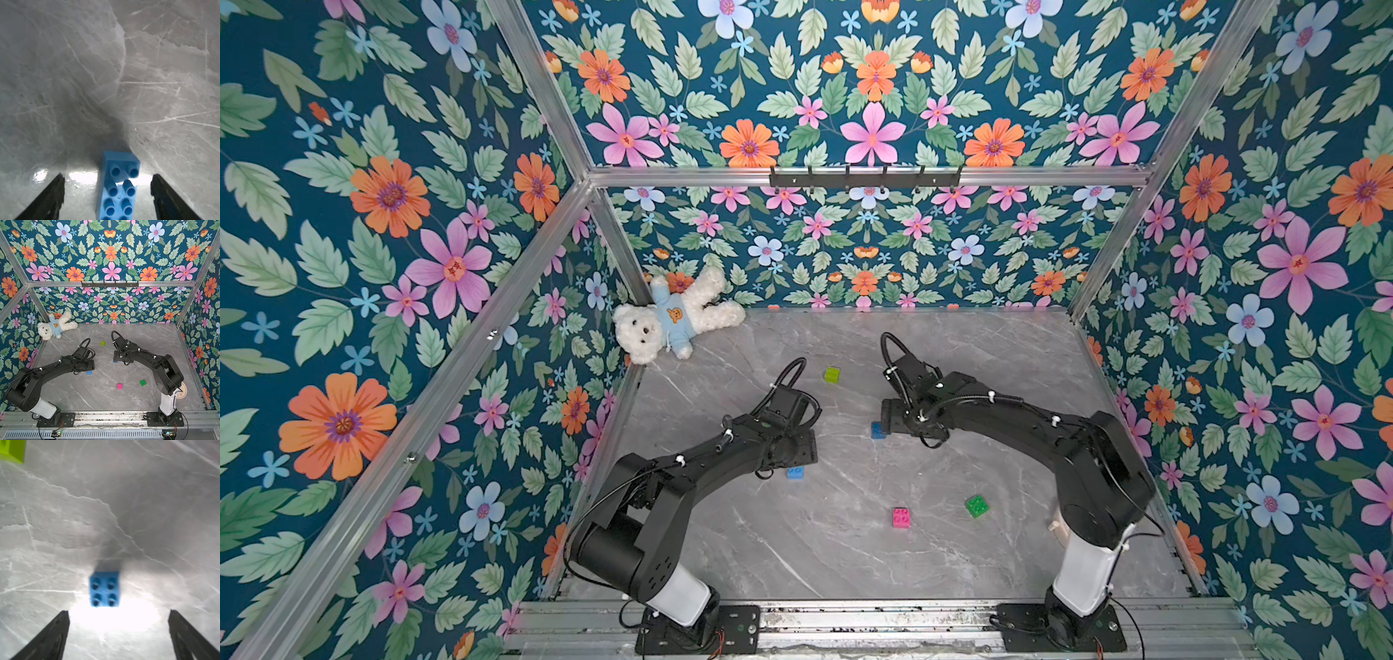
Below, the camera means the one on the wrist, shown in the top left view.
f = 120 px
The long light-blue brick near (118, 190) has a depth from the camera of 10 cm.
